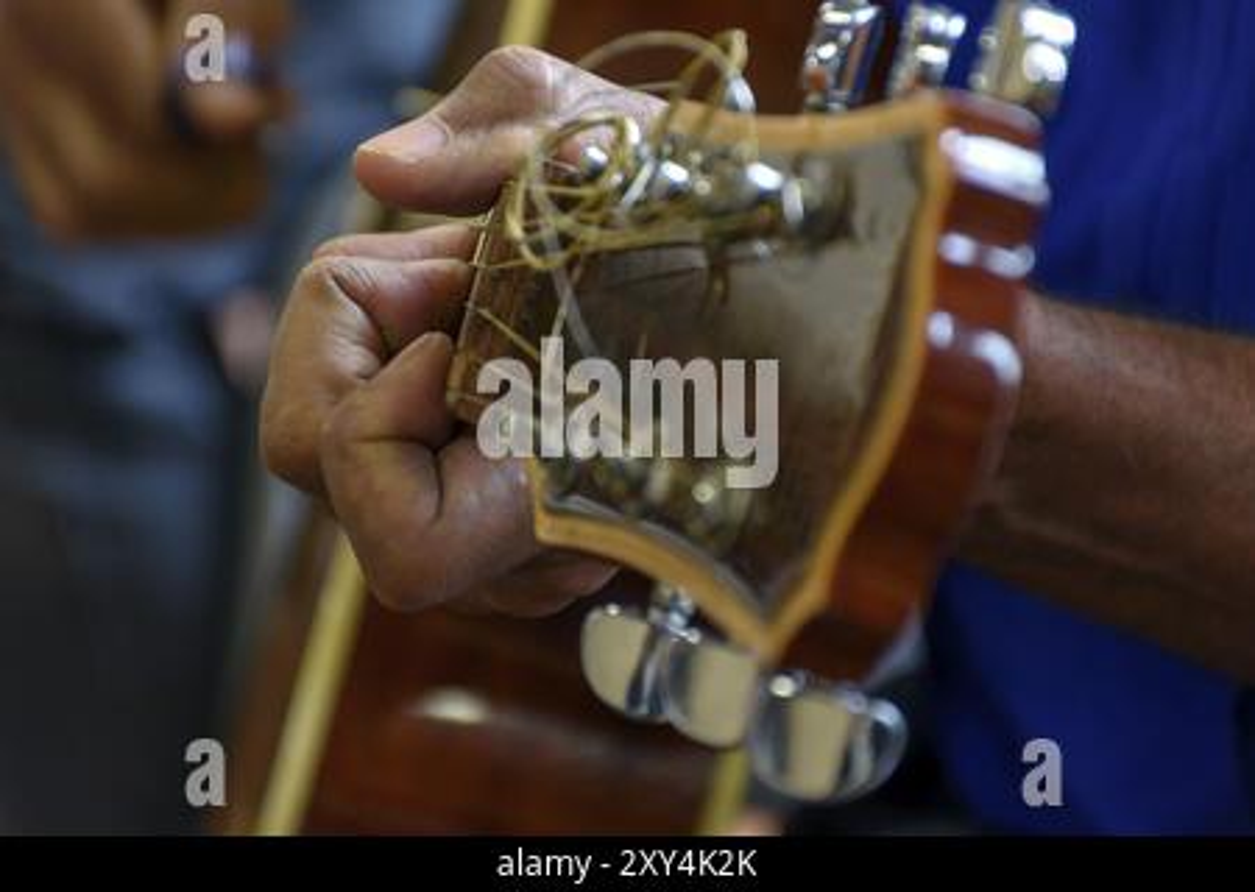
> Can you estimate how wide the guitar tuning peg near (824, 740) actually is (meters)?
0.015 m
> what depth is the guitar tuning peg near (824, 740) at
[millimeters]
517 mm
